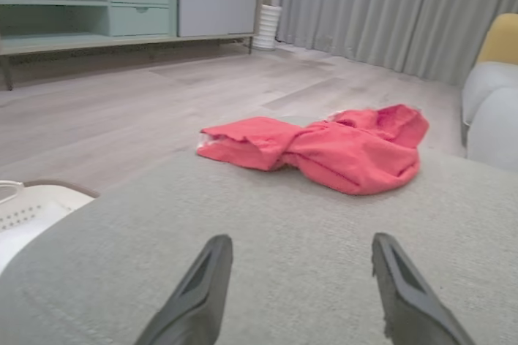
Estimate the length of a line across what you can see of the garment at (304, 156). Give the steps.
Physical size ≈ 21.0 cm
Opposite edges: (229, 163), (418, 146)
Size in the image = √((418 − 229)² + (163 − 146)²) = 190 px
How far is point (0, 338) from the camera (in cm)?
22.9
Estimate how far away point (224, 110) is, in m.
1.655
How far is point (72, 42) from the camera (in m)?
1.548
